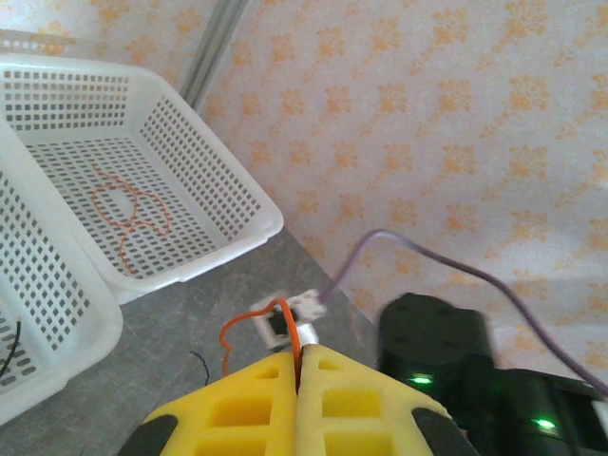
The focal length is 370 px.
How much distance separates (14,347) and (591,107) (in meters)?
0.698

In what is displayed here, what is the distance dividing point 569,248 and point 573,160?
12.7cm

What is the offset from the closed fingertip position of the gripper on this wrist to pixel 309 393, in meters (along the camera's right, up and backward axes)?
(0.001, 0.005, 0.026)

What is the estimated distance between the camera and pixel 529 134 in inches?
20.34

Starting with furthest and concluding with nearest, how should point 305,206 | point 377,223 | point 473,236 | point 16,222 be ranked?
point 305,206 > point 377,223 > point 473,236 > point 16,222

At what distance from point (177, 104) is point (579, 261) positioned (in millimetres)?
642

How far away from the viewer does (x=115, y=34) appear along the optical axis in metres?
0.578

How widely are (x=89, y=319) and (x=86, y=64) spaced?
379mm

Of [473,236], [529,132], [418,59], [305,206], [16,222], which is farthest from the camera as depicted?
[305,206]

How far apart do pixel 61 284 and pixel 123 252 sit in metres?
0.136

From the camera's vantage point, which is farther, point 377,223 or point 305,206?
point 305,206

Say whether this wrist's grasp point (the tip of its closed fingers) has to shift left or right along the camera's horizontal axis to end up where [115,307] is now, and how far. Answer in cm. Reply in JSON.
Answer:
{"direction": "left", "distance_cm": 15.9}

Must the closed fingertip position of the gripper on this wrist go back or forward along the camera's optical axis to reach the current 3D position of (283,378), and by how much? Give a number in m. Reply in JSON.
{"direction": "back", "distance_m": 0.019}

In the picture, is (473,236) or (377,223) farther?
(377,223)

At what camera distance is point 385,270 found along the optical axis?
0.696 meters

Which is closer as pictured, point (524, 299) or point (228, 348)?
point (228, 348)

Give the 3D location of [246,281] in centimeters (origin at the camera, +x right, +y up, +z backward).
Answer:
(-7.9, -7.9, -56.1)

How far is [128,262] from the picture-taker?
0.465 metres

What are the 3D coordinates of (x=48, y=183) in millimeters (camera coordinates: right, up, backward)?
(-243, 44, -359)

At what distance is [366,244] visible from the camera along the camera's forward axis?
0.700m

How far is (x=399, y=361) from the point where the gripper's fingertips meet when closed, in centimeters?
13.2

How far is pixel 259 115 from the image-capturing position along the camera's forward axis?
73.3 cm

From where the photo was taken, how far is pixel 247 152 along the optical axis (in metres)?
0.776

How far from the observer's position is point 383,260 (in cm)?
69.2

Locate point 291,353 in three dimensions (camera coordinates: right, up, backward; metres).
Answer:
(-0.002, -0.029, -0.086)

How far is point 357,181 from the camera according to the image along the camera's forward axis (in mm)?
670

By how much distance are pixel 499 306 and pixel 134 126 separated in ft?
2.195
